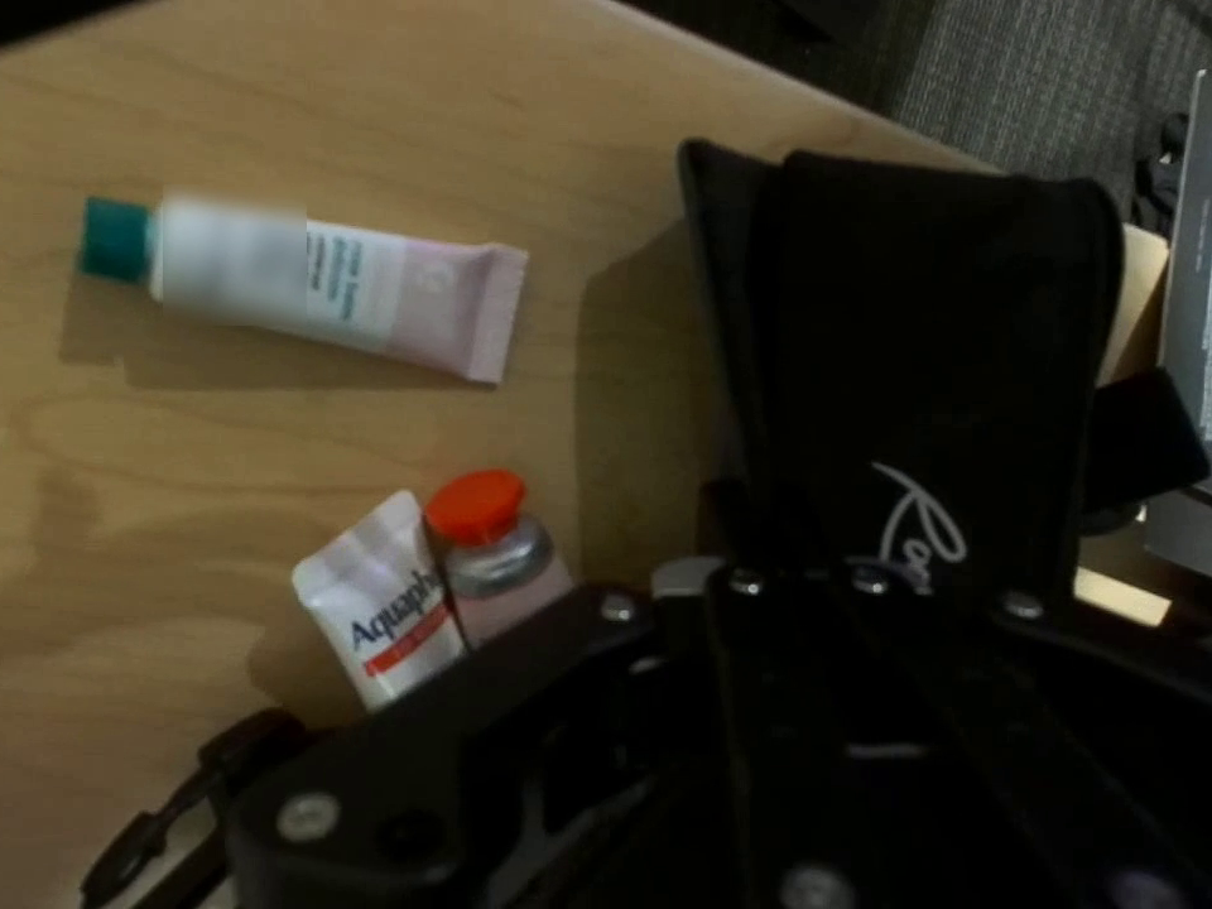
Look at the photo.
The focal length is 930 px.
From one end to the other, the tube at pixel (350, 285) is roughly 2.7 in.
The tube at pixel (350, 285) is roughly 0.7 in across.
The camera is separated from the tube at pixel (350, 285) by 5.7 in.
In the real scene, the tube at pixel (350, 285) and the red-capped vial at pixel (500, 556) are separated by 2.0 in, point to point.
